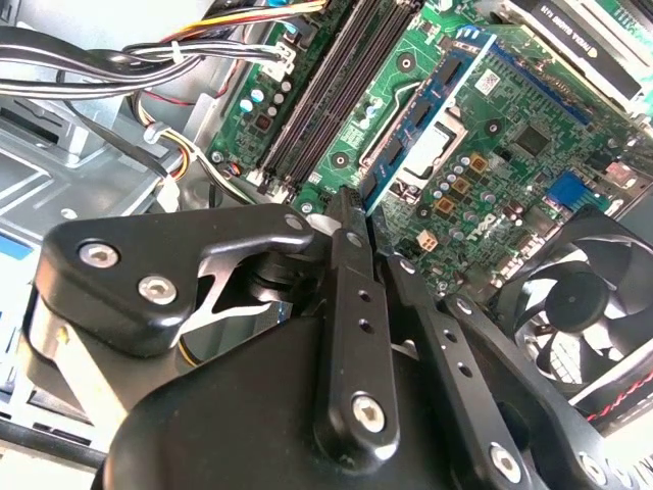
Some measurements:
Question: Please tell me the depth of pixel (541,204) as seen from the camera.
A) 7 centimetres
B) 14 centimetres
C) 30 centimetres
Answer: C

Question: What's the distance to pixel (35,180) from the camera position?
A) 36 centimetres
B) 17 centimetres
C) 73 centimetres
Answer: B

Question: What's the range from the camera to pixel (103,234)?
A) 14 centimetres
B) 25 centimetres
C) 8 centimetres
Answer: C

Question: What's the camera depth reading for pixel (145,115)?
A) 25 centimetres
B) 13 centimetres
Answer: A

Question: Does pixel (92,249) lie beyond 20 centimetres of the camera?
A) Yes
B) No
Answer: B

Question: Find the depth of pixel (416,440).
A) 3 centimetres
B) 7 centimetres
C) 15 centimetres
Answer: B

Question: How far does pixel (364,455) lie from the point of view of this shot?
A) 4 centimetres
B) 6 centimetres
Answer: B

